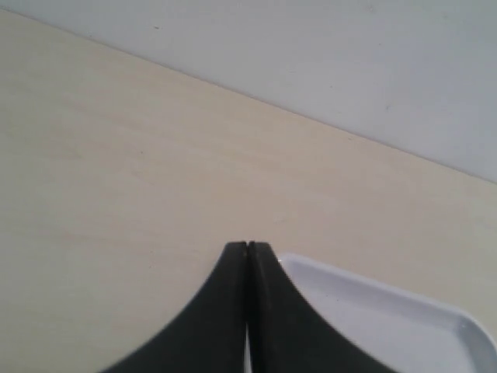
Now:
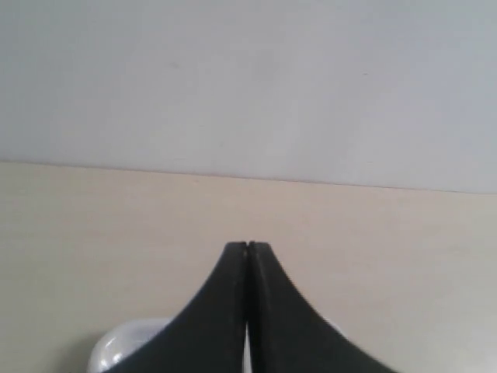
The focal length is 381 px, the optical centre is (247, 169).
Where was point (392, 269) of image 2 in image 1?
out of view
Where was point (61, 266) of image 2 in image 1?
[224, 180]
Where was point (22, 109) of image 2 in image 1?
[217, 25]
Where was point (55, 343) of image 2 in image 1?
[215, 246]
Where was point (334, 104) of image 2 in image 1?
out of view
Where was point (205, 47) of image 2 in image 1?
out of view
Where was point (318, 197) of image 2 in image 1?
[474, 192]
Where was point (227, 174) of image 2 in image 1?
[381, 139]
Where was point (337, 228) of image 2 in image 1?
[491, 232]
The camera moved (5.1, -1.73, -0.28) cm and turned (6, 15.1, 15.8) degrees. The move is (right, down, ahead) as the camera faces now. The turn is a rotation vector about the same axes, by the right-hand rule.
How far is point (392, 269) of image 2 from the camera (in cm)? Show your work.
In image 1: out of view, so can't triangulate
Estimated depth ≈ 42.4 cm
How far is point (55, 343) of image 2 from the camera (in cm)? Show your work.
In image 1: (215, 246)
Lens distortion: small
Without the rotation = (215, 246) rotated by (-6, -15.1, -15.8) degrees = (138, 314)
Parallax in x = 138 - 55 = 83 px
Pixels from centre = 138 - 247 = -109 px
Depth = (focal length · move right - pixels from centre · move ahead) / parallax = (381 · 5.1 - (-109) · (-0.28)) / 83 = (1943.1 - 30.52) / 83 = 1912.58 / 83 = 23.0 cm
